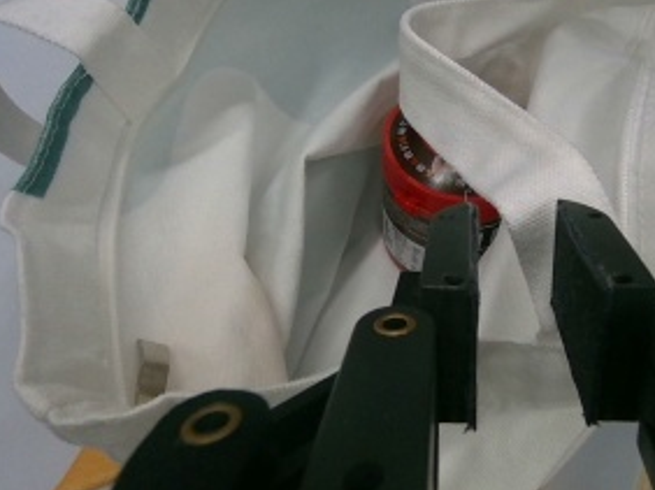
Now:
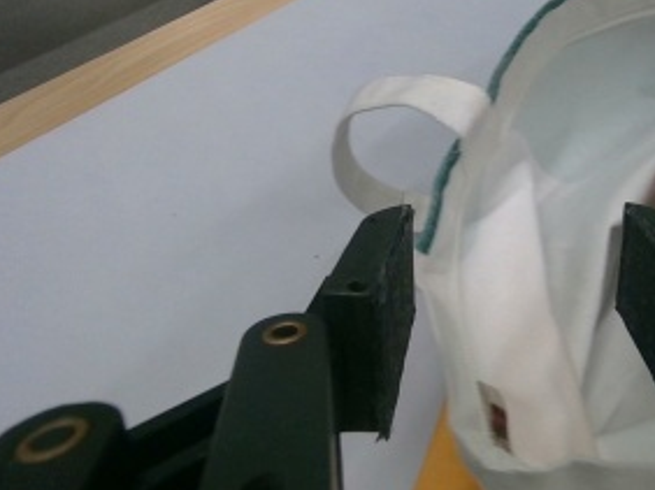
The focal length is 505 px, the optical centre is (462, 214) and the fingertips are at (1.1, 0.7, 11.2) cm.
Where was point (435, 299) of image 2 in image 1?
[56, 250]
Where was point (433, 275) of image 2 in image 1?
[59, 223]
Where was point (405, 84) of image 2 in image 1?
out of view
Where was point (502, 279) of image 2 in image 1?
[197, 231]
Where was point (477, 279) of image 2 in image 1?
[159, 232]
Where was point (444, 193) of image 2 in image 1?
[72, 127]
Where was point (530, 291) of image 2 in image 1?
[226, 239]
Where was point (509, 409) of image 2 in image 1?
[178, 364]
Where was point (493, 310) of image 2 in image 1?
[179, 263]
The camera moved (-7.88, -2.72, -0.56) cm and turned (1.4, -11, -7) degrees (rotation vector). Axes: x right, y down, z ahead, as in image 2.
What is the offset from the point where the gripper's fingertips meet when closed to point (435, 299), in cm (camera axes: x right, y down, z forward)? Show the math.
Same point in image 1: (56, 250)
Lens distortion: small
Corrected for the turn = (56, 250) rotated by (-1.4, 11, 7) degrees = (194, 219)
Shift in x = 194 - 435 = -241 px
Pixels from centre = 194 - 462 = -268 px
Depth = (focal length * move right - pixels from centre * move ahead) / shift = (505 * (-7.88) - (-268) * (-0.56)) / (-241) = (-3979.4 - 150.08) / (-241) = -4129.48 / (-241) = 17.1 cm
Right of the camera = (x - centre x) * depth / focal length = (435 - 462) * 17.1 / 505 = -0.9 cm
Down from the camera = (y - centre y) * depth / focal length = (299 - 214) * 17.1 / 505 = 2.9 cm
Offset = (right, down, depth) - fingertips = (-0.9, 2.9, 17.1) - (1.1, 0.7, 11.2) = (-2.0, 2.2, 5.9) cm
Would the fingertips close on that exact spot? no
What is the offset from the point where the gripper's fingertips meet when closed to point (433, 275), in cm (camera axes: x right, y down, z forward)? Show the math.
Same point in image 1: (59, 223)
Lens distortion: small
Corrected for the turn = (59, 223) rotated by (-1.4, 11, 7) degrees = (199, 196)
Shift in x = 199 - 433 = -234 px
Pixels from centre = 199 - 462 = -263 px
Depth = (focal length * move right - pixels from centre * move ahead) / shift = (505 * (-7.88) - (-263) * (-0.56)) / (-234) = (-3979.4 - 147.28) / (-234) = -4126.68 / (-234) = 17.6 cm
Right of the camera = (x - centre x) * depth / focal length = (433 - 462) * 17.6 / 505 = -1.0 cm
Down from the camera = (y - centre y) * depth / focal length = (275 - 214) * 17.6 / 505 = 2.1 cm
Offset = (right, down, depth) - fingertips = (-1.0, 2.1, 17.6) - (1.1, 0.7, 11.2) = (-2.1, 1.4, 6.4) cm
Would the fingertips close on that exact spot? no
